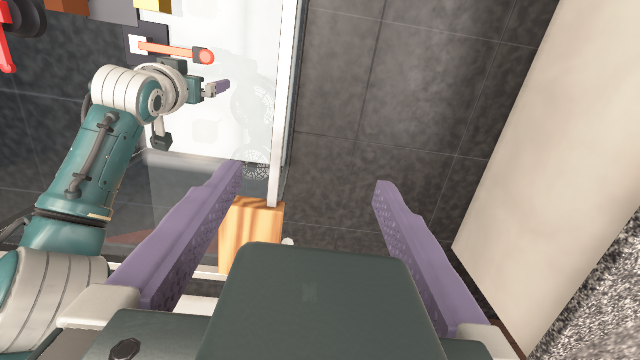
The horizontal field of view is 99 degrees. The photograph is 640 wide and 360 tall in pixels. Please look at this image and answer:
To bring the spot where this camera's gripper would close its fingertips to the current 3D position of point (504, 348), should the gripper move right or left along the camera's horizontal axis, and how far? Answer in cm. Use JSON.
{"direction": "right", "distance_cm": 5.5}

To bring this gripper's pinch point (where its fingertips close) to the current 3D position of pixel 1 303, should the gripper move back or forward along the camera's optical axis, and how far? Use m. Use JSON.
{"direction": "forward", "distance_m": 0.035}

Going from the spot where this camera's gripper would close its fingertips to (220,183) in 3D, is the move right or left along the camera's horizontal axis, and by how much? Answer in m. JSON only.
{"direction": "left", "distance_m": 0.042}

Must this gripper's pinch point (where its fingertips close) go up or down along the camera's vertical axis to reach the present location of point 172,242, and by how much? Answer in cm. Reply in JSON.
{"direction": "down", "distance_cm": 1.9}

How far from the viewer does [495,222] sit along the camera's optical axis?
1501 millimetres

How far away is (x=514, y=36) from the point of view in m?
1.35

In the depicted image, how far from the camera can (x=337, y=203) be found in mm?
1735

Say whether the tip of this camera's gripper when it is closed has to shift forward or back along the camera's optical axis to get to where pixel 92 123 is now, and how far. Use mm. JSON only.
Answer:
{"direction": "forward", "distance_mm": 118}

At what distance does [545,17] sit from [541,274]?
3.934 ft

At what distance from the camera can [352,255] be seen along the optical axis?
50mm

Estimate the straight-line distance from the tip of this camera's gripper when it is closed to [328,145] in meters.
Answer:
1.42

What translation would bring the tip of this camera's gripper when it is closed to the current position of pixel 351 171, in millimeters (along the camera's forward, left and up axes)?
(1475, -195, 53)

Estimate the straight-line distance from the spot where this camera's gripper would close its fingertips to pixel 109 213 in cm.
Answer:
25.3

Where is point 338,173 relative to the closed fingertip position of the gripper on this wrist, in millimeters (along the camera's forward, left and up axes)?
(1479, -117, 41)

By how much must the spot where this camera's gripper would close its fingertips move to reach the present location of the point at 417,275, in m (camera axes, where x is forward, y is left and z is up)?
(-0.069, -0.042, -0.033)

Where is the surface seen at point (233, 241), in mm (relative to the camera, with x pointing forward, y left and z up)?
(720, 226, -161)

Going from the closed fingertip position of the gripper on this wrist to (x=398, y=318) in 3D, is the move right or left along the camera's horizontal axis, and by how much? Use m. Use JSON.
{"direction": "right", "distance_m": 0.018}

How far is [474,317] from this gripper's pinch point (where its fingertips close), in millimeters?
109

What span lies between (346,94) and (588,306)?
1286 millimetres

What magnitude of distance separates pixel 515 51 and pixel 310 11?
1.04 meters
